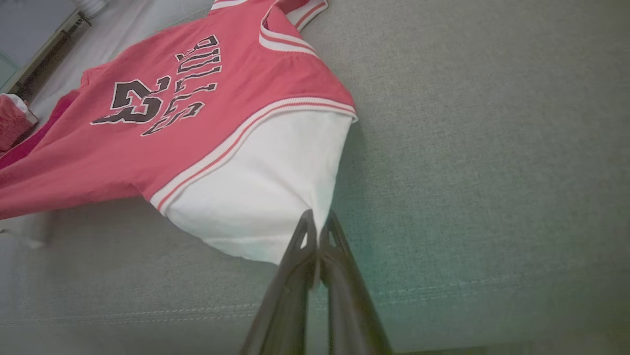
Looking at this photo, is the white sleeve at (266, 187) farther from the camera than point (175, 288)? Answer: no
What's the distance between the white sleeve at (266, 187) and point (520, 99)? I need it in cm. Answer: Roughly 19.2 cm.
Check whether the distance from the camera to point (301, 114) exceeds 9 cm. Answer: yes
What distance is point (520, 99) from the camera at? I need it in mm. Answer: The camera is 171 mm from point (520, 99).
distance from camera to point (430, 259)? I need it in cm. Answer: Its depth is about 15.5 cm.
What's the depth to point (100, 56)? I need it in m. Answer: That's 1.665 m.
